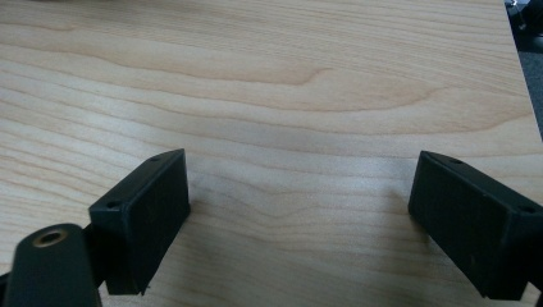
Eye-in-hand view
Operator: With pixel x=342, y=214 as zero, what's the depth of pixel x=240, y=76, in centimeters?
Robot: 3.0 cm
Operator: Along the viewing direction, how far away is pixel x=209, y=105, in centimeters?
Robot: 12.5 cm
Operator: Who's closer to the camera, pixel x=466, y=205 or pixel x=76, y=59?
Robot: pixel x=466, y=205
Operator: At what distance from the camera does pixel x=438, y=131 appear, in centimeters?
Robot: 11.9 cm
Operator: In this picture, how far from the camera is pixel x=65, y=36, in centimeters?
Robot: 14.6 cm
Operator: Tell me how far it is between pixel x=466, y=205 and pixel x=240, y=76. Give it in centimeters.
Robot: 10.3 cm
